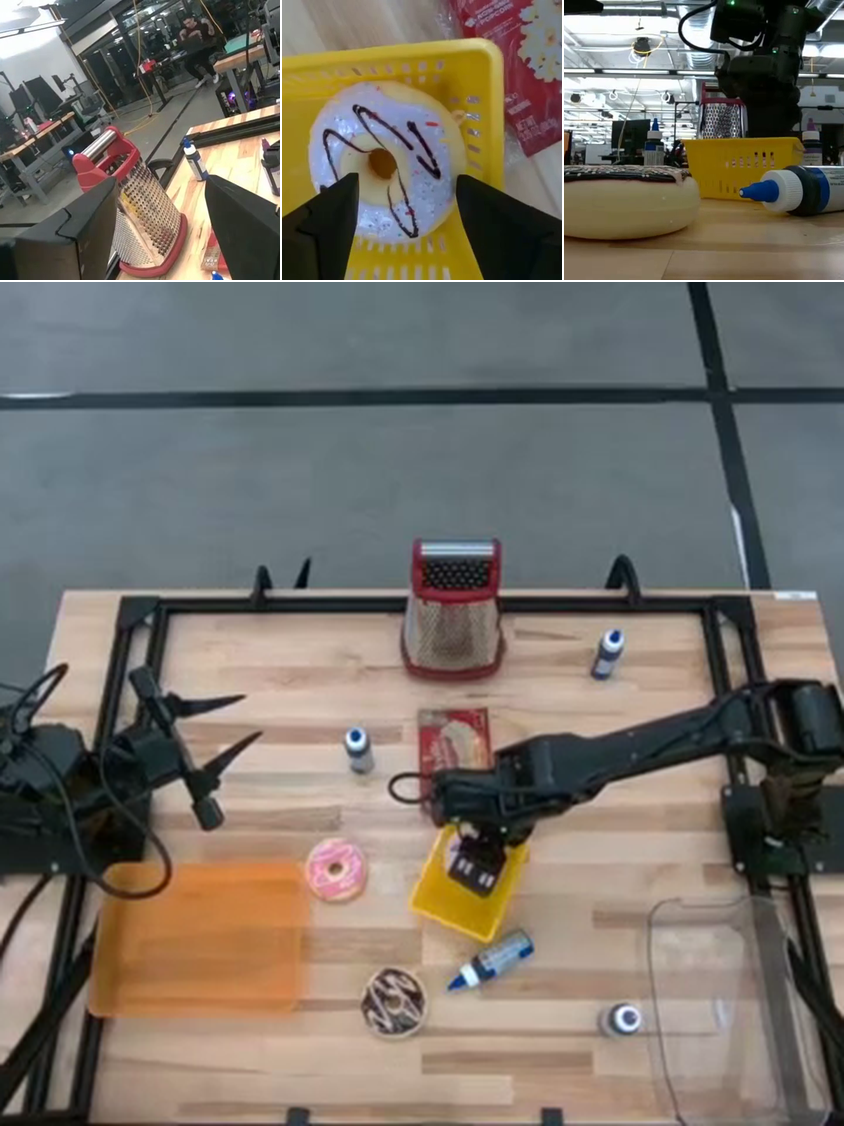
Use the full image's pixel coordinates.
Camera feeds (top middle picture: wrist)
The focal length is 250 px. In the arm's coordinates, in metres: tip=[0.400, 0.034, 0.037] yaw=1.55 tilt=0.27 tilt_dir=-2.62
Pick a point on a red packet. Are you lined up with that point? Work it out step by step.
Red packet: pixel (547, 53)
Going straight down, the gripper lands at: (409, 181)
Error right in the image: about 0.066 m
Error up in the image: about 0.059 m
Image right, in the arm's axes = (cos(yaw), sin(yaw)) = (cos(1.55), sin(1.55)) = (0.021, 1.000)
Image up, in the arm's axes = (-sin(yaw), cos(yaw)) = (-1.000, 0.021)
Move = error right * image right + error up * image up = 0.066 * (0.021, 1.000) + 0.059 * (-1.000, 0.021) = (-0.058, 0.067) m
Target = tip + move = (0.400, 0.034) + (-0.058, 0.067) = (0.342, 0.101) m
Length of the move = sqrt((-0.058)^2 + 0.067^2) = 0.089 m
Lined up (within 0.02 m)? 0.089 >= 0.02, so no
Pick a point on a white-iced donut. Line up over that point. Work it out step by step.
White-iced donut: pixel (389, 168)
Going straight down, the gripper lands at: (409, 181)
Error right in the image: about -0.012 m
Error up in the image: about 0.001 m
Image right, in the arm's axes = (cos(yaw), sin(yaw)) = (cos(1.55), sin(1.55)) = (0.021, 1.000)
Image up, in the arm's axes = (-sin(yaw), cos(yaw)) = (-1.000, 0.021)
Move = error right * image right + error up * image up = -0.012 * (0.021, 1.000) + 0.001 * (-1.000, 0.021) = (-0.001, -0.012) m
Target = tip + move = (0.400, 0.034) + (-0.001, -0.012) = (0.399, 0.022) m
Length of the move = sqrt((-0.001)^2 + (-0.012)^2) = 0.012 m
Lined up before the move (within 0.02 m)? 0.012 < 0.02, so yes
